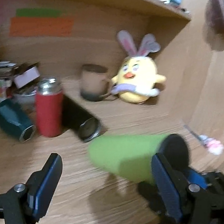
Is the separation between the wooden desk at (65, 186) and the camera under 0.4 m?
yes
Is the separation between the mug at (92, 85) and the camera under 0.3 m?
no
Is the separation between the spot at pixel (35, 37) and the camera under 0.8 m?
yes
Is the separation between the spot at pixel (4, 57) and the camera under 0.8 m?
yes
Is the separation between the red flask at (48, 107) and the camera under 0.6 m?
yes
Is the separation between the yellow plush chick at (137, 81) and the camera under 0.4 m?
no
